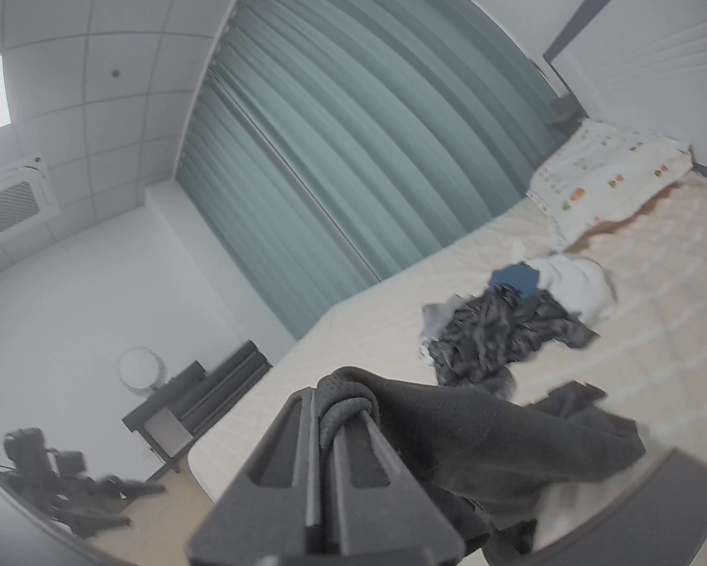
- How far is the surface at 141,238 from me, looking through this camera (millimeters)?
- Depth: 2572 millimeters.
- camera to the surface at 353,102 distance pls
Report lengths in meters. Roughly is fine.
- 1.45 meters.
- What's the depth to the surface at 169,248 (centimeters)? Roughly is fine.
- 280 centimeters from the camera.
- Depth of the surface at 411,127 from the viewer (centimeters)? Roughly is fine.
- It's 140 centimeters away.
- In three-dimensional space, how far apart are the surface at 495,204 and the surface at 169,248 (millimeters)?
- About 3571 millimeters, straight-line.
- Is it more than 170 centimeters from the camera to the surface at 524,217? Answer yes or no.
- no
